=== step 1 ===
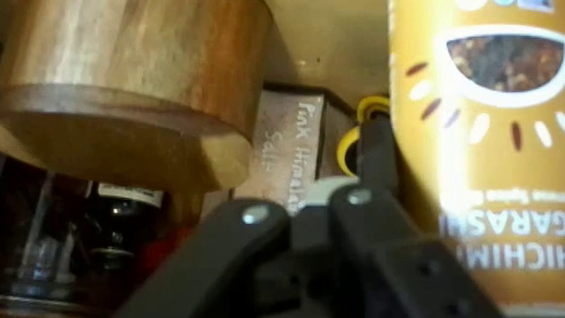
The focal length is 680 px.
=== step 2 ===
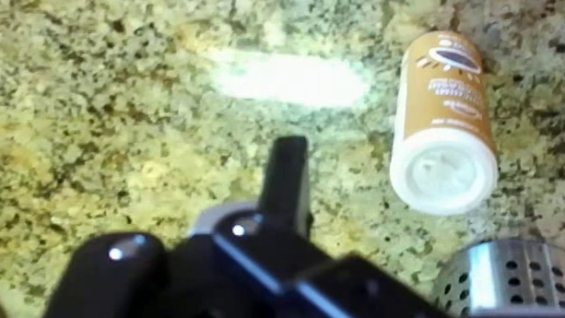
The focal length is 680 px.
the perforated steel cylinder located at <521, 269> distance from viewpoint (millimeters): 450
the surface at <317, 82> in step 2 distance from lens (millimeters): 430
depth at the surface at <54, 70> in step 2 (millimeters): 462
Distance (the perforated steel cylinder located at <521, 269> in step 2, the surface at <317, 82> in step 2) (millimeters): 188
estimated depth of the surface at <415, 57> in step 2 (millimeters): 375
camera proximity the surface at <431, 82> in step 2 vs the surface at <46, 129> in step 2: surface at <431, 82> in step 2
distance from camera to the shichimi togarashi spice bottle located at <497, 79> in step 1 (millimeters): 135
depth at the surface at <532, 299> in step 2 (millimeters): 428
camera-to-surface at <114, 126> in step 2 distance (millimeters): 481
